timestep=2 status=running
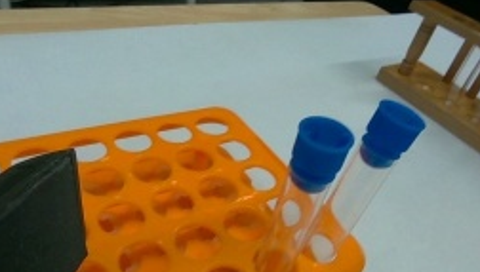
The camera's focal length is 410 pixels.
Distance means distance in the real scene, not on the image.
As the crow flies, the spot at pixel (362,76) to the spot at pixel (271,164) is 26.1 centimetres.
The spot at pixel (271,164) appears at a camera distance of 21.0 centimetres.
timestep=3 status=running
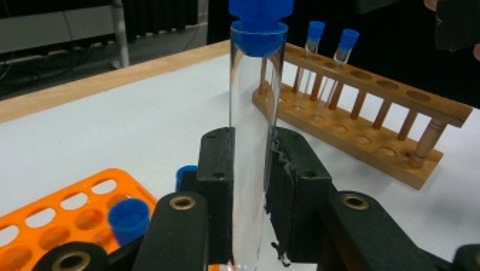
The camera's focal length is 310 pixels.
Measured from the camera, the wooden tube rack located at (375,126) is 39.2 centimetres away.
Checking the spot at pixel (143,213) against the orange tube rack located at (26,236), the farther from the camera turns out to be the orange tube rack located at (26,236).
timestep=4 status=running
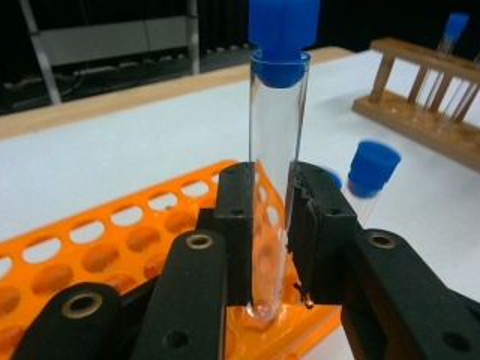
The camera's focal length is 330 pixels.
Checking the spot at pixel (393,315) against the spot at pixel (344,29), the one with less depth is the spot at pixel (393,315).
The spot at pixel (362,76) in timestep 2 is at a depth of 43.3 centimetres.
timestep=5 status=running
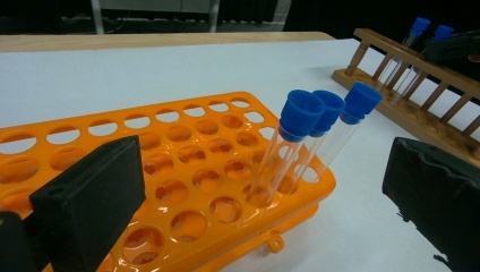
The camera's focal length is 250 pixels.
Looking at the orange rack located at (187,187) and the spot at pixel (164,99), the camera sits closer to the orange rack located at (187,187).
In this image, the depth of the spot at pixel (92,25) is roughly 175.2 centimetres.
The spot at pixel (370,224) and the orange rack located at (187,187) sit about 16.6 centimetres from each other.
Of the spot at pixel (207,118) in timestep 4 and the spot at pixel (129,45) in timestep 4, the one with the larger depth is the spot at pixel (129,45) in timestep 4.
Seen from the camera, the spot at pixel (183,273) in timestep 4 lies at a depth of 6.1 centimetres.
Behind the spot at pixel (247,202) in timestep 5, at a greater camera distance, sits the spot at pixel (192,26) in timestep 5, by 195.8 centimetres.
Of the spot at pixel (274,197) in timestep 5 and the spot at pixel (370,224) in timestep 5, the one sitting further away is the spot at pixel (370,224) in timestep 5.
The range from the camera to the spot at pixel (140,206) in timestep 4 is 19.3 centimetres.
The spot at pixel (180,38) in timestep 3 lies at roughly 247.7 centimetres from the camera.
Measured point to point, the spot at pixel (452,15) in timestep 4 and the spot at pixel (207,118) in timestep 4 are 26.0 centimetres apart.
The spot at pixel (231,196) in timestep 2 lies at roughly 19.0 centimetres from the camera.
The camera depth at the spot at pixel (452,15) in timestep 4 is 30.0 centimetres.
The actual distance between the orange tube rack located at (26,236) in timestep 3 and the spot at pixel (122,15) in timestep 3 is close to 175.0 centimetres.
